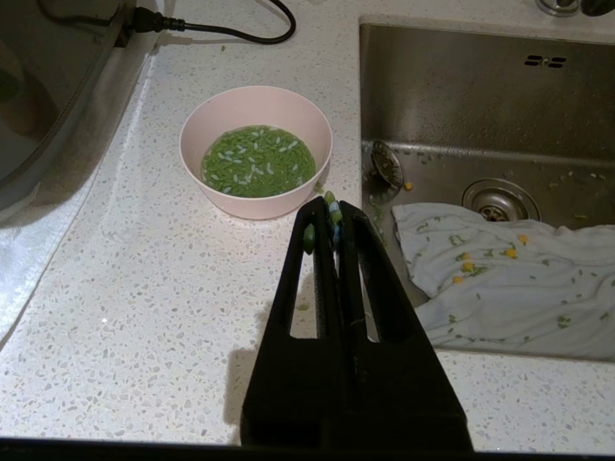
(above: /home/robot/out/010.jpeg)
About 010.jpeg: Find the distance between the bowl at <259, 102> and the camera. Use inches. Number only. 14.7
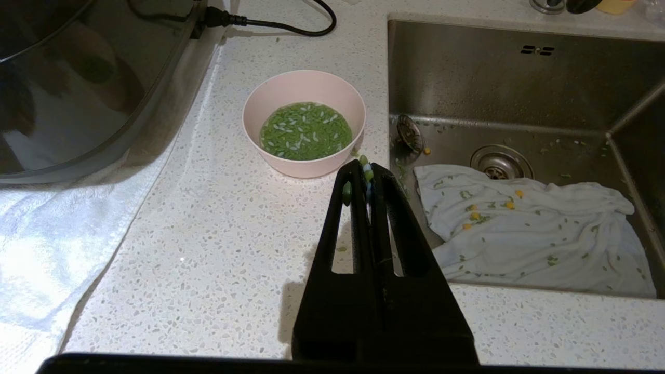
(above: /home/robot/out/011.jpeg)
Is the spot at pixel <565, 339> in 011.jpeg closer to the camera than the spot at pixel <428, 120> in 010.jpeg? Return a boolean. true
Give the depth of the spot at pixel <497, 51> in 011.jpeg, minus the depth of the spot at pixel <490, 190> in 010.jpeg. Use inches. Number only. -4.0
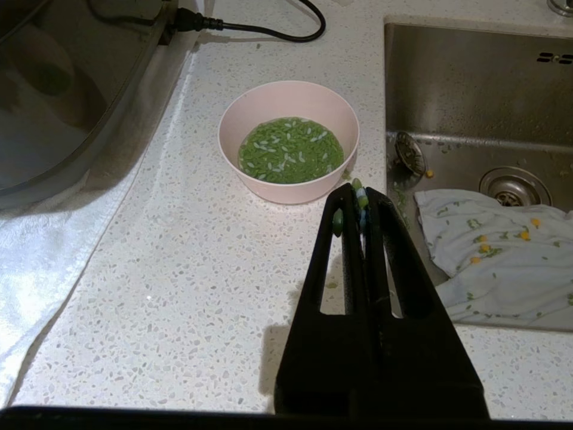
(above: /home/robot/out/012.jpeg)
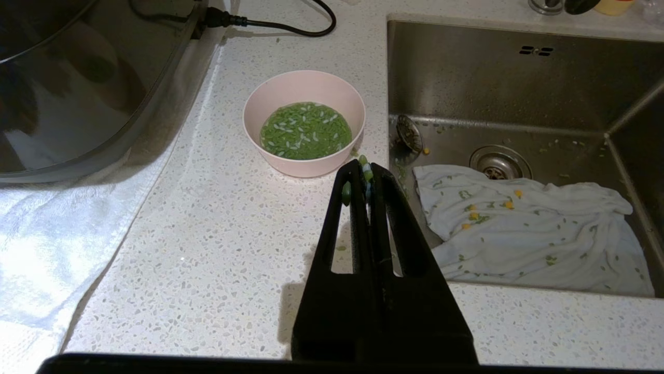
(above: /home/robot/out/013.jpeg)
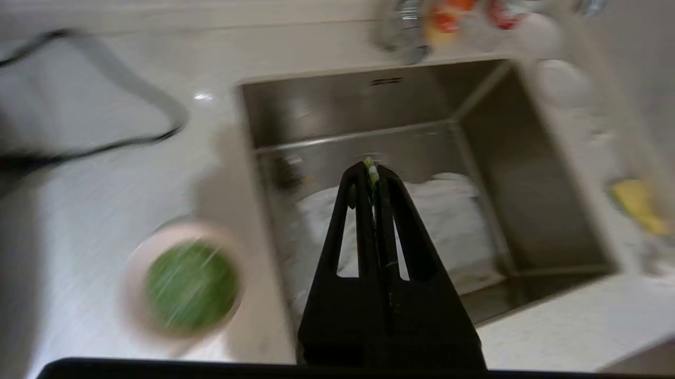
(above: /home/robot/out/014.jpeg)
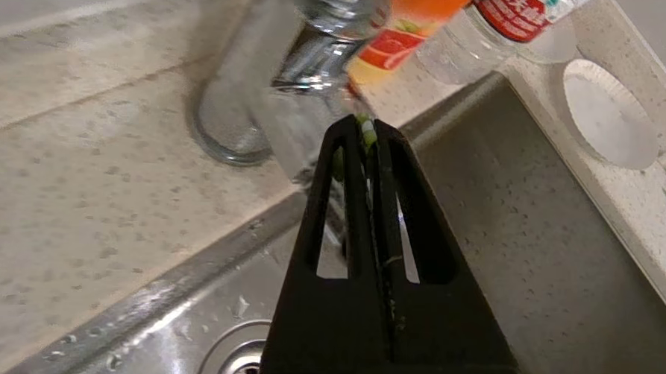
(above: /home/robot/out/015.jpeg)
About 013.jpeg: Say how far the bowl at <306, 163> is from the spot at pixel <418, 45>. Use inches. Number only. 14.0
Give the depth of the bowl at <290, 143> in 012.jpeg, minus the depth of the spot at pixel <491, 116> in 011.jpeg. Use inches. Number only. -10.9
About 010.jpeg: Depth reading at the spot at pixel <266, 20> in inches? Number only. 19.1
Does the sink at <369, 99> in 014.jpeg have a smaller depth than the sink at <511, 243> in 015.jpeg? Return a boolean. false
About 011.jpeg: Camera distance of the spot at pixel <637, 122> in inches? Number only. 24.1
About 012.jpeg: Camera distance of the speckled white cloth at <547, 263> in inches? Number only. 20.3
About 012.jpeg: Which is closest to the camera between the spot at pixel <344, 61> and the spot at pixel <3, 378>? spot at pixel <3, 378>
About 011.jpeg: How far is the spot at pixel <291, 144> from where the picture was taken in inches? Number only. 13.9
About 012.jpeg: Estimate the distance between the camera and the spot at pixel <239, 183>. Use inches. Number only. 14.3
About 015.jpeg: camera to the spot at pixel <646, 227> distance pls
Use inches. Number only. 16.5
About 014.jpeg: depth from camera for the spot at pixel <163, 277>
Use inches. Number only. 14.7
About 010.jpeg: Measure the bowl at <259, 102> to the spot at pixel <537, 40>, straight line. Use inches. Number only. 15.1
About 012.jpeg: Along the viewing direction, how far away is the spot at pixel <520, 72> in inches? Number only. 20.8
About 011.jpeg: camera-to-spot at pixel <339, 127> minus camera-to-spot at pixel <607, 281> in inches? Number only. -6.2
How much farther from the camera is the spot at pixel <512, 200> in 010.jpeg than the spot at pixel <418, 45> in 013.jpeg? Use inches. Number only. 3.7
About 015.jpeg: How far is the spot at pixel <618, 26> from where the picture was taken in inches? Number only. 18.1
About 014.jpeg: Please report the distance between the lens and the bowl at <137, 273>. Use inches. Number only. 13.8
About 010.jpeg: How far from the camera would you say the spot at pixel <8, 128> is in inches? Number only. 9.8
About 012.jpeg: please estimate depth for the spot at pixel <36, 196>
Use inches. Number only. 11.9
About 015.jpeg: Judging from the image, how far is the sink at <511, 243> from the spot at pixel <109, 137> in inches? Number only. 15.4
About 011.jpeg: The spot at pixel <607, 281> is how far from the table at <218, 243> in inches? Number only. 22.9
